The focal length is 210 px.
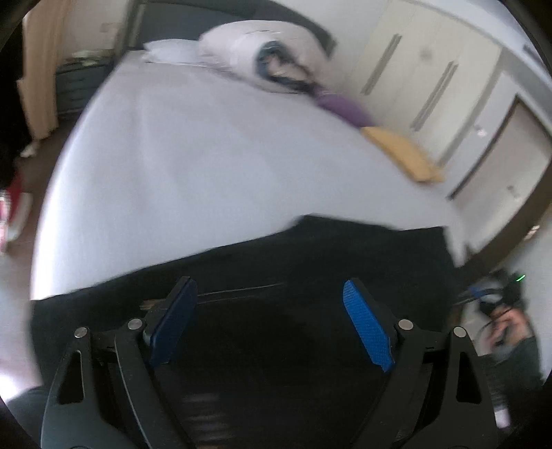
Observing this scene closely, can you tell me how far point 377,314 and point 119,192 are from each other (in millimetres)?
294

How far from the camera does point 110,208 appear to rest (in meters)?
0.202

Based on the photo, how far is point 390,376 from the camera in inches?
1.62

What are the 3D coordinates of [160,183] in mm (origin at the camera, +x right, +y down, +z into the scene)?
(-152, -56, 259)

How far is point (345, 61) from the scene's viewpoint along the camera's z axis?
179.9 cm

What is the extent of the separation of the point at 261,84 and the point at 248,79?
6.1 cm

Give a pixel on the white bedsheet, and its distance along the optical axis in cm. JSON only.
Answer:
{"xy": [207, 155], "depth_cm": 33.6}

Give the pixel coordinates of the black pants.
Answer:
[311, 263]

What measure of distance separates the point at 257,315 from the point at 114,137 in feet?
1.259

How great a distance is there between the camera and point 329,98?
3.153ft

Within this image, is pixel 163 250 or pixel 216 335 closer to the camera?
pixel 216 335

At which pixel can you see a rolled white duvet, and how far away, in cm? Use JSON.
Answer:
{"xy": [255, 52], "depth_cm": 64.2}

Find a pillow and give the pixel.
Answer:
(169,50)

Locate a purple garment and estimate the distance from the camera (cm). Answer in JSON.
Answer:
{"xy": [342, 105], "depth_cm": 95.9}

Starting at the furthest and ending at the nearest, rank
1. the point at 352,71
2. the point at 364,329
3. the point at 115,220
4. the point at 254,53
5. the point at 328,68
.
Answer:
the point at 352,71, the point at 328,68, the point at 254,53, the point at 115,220, the point at 364,329

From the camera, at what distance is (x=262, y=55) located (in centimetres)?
67.2

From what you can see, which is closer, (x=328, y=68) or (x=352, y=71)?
(x=328, y=68)

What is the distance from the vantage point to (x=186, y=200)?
25.6cm

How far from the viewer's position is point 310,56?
875 millimetres

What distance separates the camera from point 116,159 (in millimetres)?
255

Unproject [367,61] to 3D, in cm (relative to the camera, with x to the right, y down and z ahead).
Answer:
(107.7, -179.3, 163.0)

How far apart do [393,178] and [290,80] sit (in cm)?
69.2
